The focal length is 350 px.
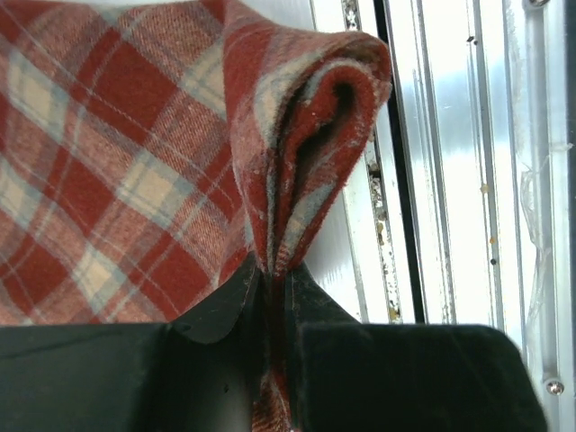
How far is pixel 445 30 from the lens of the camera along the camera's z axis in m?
0.198

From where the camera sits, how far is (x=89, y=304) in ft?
0.927

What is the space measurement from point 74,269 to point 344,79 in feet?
0.880

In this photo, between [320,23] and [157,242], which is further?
[157,242]

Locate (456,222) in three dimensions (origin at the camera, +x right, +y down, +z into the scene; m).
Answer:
(0.106, 0.001, 0.223)

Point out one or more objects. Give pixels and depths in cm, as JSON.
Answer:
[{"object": "plaid cloth", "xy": [301, 136], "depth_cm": 11.6}]

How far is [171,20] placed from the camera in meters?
0.217

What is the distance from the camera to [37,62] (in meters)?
0.239

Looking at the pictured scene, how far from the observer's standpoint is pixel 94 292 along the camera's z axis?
10.98 inches

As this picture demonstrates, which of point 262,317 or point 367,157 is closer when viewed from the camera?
point 262,317

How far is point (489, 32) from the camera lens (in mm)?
193

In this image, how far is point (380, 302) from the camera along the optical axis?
0.249 metres

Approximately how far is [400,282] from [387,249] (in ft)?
0.082

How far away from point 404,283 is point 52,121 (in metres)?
0.273

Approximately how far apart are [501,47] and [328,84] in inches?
5.67

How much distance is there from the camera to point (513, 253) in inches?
8.69

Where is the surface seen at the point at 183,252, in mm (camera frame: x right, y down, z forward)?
(-75, 22, 246)

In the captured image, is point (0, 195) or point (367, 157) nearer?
point (367, 157)
